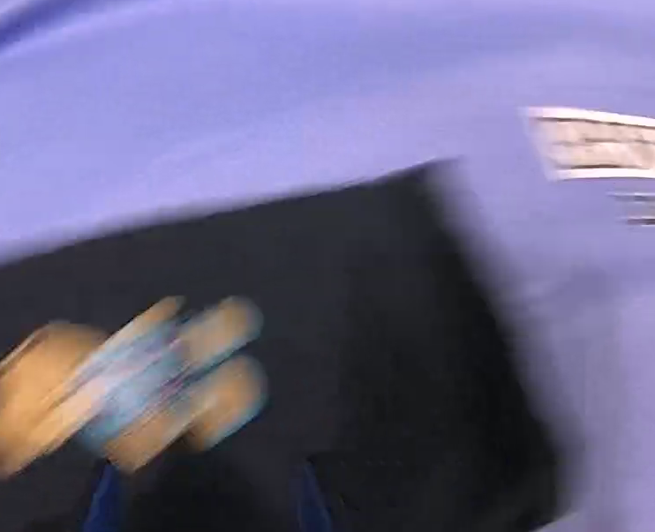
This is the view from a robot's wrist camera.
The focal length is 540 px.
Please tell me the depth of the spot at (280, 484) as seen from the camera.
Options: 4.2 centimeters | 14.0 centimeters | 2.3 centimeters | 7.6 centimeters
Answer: 14.0 centimeters
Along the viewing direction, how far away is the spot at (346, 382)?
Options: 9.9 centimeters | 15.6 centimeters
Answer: 15.6 centimeters
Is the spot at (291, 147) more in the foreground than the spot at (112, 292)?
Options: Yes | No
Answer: No
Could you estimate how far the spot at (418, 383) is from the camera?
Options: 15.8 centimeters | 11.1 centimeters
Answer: 15.8 centimeters
